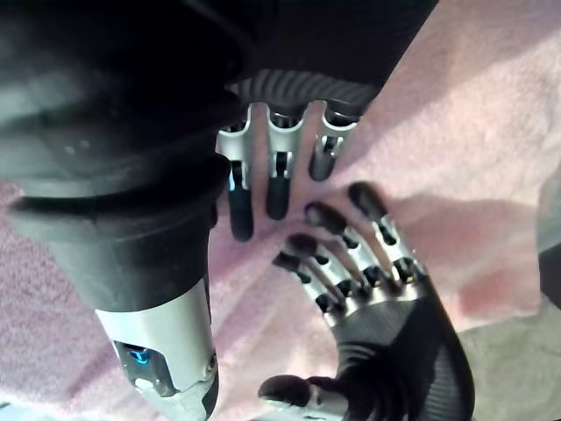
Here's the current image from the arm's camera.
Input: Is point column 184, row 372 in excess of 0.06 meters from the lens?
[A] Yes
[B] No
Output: [A]
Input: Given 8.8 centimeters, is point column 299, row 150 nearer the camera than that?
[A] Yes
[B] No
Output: [B]
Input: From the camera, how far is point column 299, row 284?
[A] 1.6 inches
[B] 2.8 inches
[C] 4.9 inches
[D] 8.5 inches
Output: [D]
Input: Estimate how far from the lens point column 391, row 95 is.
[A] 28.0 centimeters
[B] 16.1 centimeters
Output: [B]
